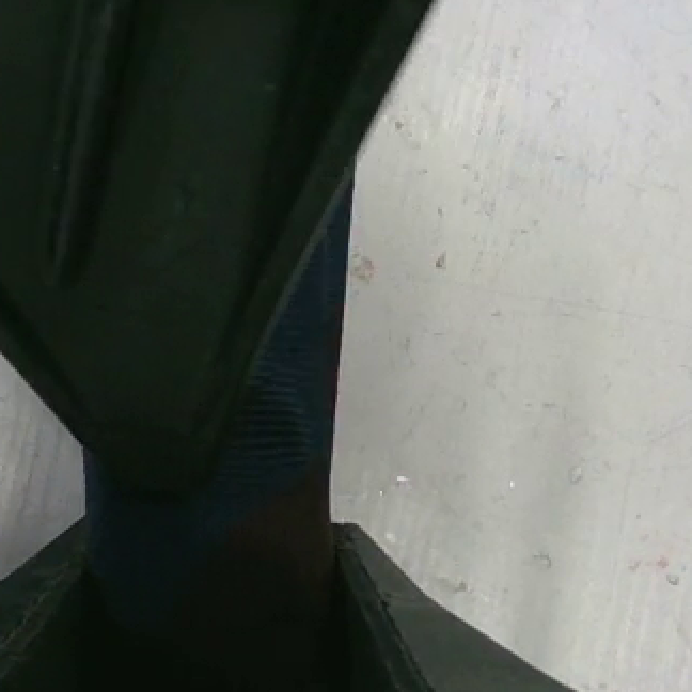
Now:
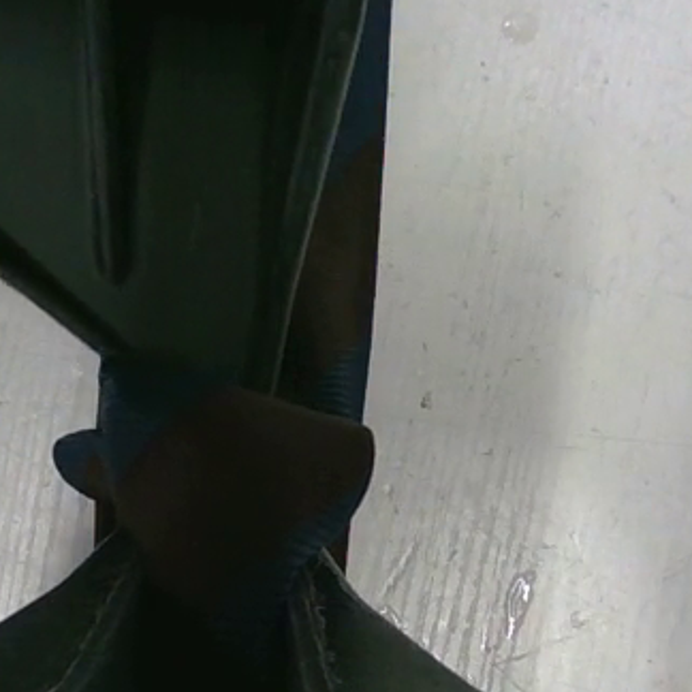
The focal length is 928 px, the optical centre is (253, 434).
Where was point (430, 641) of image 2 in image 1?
[441, 488]
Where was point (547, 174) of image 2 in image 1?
[550, 67]
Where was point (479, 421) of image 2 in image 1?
[488, 284]
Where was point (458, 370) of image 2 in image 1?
[469, 236]
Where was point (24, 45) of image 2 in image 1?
moved
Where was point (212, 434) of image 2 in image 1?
moved
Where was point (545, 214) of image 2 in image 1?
[548, 103]
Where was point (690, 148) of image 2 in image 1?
[672, 59]
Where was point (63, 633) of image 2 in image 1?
on the gripper
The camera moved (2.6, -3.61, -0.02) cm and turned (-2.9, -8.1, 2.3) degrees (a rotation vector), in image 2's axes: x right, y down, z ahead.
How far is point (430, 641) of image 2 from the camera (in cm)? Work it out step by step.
In image 1: (441, 488)
Lens distortion: small
Without the rotation = (441, 488) rotated by (2.9, 8.1, -2.3) degrees = (583, 432)
Parallax in y = 432 - 641 = -209 px
Pixels from centre = 432 - 434 = -2 px
Depth = (focal length · move down - pixels from centre · move ahead) / parallax = (928 · (-3.61) - (-2) · (-0.02)) / (-209) = (-3350.08 - 0.04) / (-209) = -3350.12 / (-209) = 16.0 cm
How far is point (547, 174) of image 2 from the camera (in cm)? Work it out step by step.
In image 1: (550, 67)
Lens distortion: small
Without the rotation = (550, 67) rotated by (2.9, 8.1, -2.3) degrees = (694, -27)
Parallax in y = -27 - 174 = -201 px
Pixels from centre = -27 - 434 = -461 px
Depth = (focal length · move down - pixels from centre · move ahead) / parallax = (928 · (-3.61) - (-461) · (-0.02)) / (-201) = (-3350.08 - 9.22) / (-201) = -3359.3 / (-201) = 16.7 cm
